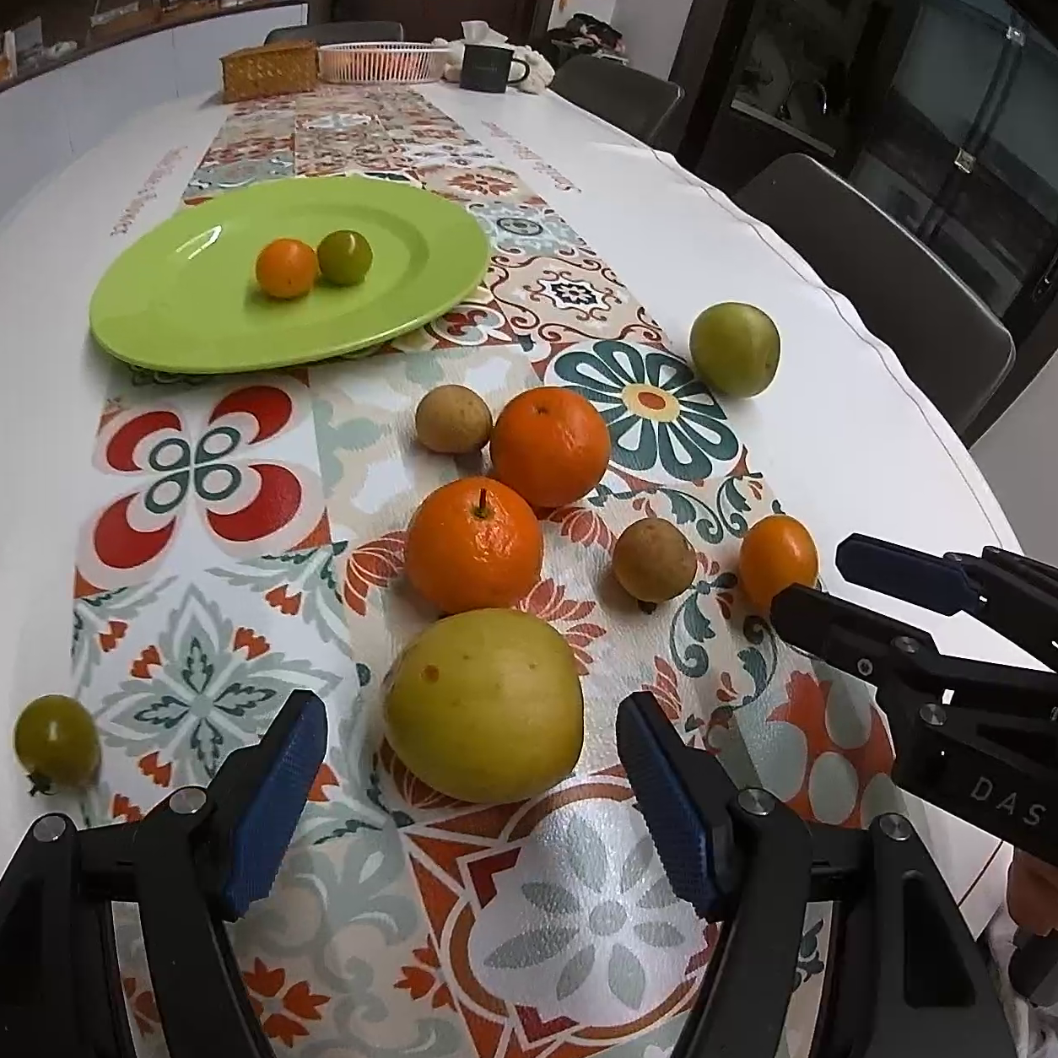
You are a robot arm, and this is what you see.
Putting the small orange fruit located at [286, 267] into the spot the tiny green tomato located at [56, 742] currently occupies means moving it which way in the image, left or right?
Options: right | left
-> left
Suppose the round lime-green plate located at [183, 305] gets nudged to the left in the picture; would it end up more centred?
Options: yes | no
-> no
If something is placed just right of the small orange fruit located at [286, 267] in the picture, is it on the side of the small orange fruit located at [286, 267] that faces the tiny green tomato located at [56, 742]?
Options: yes | no
-> no
A rangefinder aimed at the small orange fruit located at [286, 267] accidentally measured the tiny green tomato located at [56, 742] instead. Is the resulting reading for the small orange fruit located at [286, 267] too low or too high?
Options: too high | too low
-> too low
